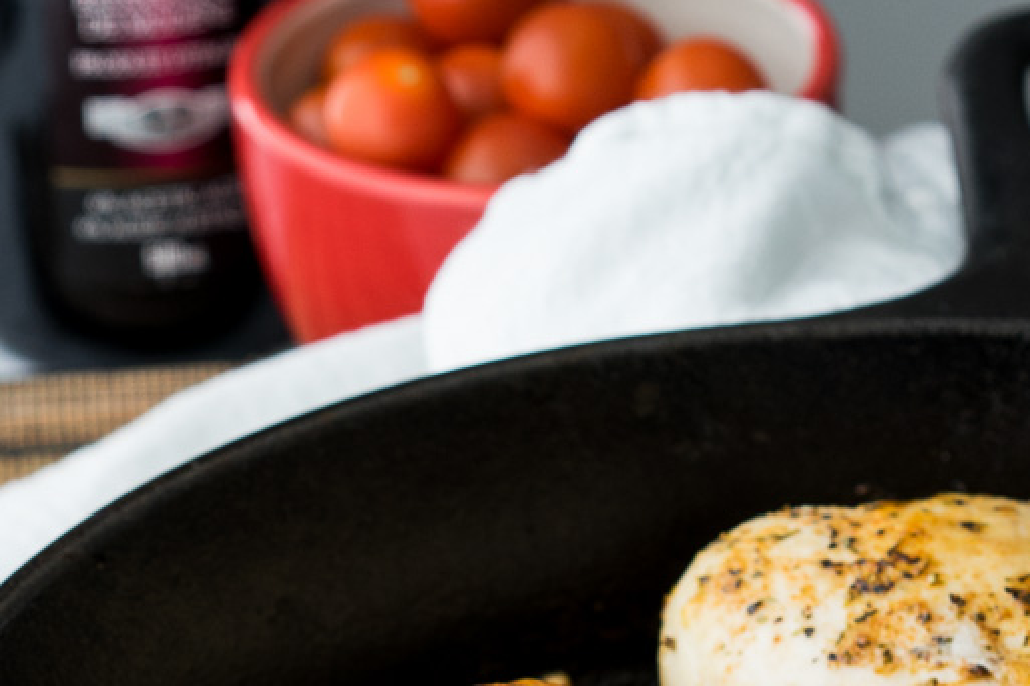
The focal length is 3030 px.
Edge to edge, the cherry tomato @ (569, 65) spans 3.1 cm.
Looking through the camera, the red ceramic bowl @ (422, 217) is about 71.1 cm away.
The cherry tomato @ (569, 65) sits 73.8 cm from the camera.
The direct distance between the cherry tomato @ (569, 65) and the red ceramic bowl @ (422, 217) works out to 6.0 cm.
